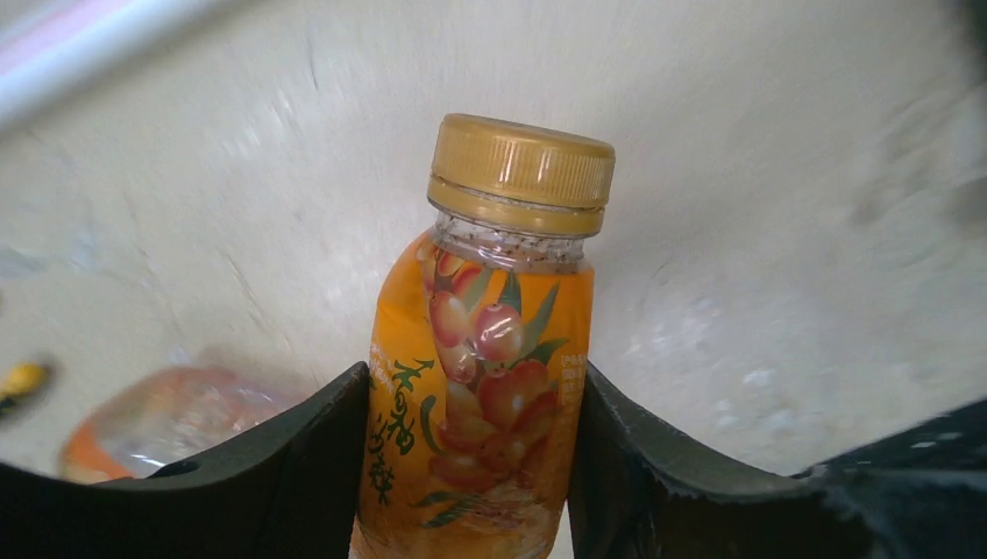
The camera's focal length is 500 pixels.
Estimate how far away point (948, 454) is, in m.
0.235
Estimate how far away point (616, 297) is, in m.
0.230
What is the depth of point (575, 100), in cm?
21.5
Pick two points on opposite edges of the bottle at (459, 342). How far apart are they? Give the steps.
Actual span: about 4.8 cm
Opposite edges: (372, 331), (586, 360)
Apparent span = sqrt((586 - 372)^2 + (360 - 331)^2) = 216 px
